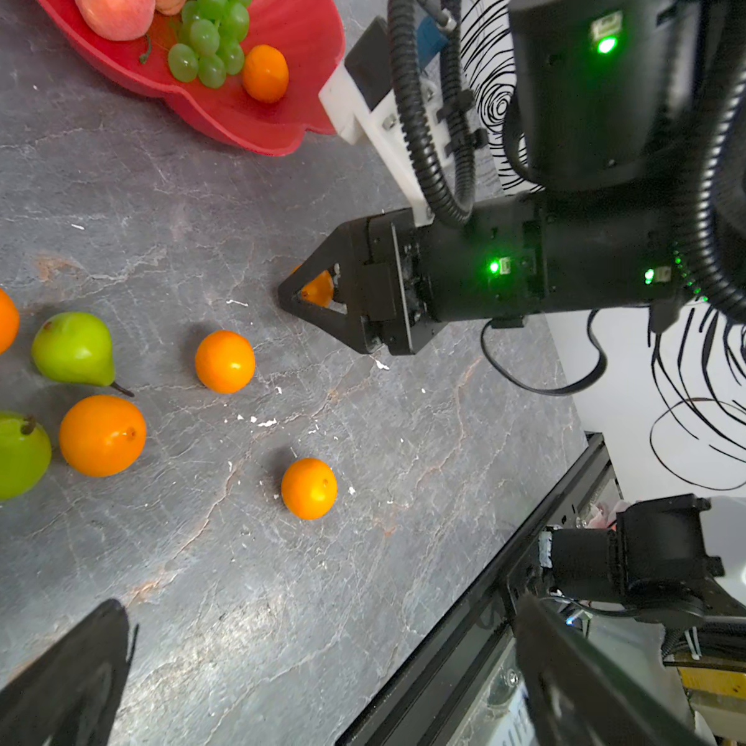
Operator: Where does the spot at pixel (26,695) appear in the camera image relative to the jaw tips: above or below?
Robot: below
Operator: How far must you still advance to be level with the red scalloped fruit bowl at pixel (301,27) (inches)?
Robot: 13.8 inches
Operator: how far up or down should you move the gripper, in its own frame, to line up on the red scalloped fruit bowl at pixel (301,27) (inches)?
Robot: up: 6.7 inches
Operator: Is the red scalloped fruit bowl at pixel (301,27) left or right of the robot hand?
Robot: left
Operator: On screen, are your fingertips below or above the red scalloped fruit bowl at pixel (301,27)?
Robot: below
